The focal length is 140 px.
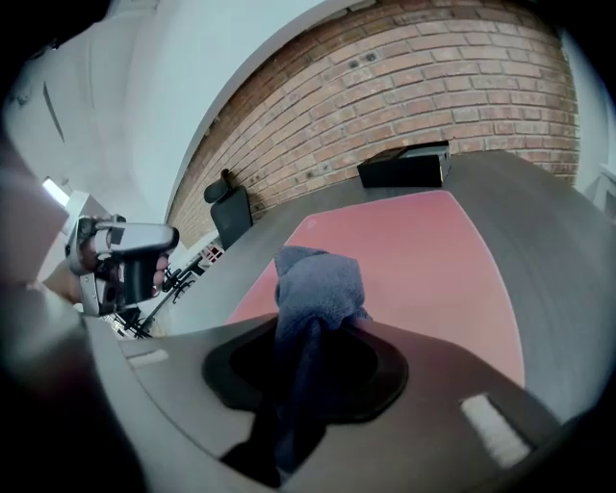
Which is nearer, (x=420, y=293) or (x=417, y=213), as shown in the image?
(x=420, y=293)

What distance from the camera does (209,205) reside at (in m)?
1.32

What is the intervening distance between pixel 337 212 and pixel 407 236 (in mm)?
223

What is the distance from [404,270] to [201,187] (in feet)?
5.39

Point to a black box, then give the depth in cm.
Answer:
(404, 167), 31.5 cm

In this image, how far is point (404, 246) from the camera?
7.95 inches

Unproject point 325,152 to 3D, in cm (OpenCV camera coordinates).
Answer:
(8.7, -40.7, 60.8)

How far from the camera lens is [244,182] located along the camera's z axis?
0.93m

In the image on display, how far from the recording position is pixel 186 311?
1.113 ft

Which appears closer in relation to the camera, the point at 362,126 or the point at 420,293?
the point at 420,293

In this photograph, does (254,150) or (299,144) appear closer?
(299,144)

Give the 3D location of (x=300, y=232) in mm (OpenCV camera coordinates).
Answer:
(-18, -23, 411)

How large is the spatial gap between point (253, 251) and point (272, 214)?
339 mm

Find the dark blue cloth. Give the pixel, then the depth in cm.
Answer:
(318, 282), 9.4 cm

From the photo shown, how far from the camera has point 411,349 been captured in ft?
0.16

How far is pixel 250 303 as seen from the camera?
0.26 metres

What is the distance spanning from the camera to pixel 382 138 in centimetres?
47.3

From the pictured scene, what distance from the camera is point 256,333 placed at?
68 mm

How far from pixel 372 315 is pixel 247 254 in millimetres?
420
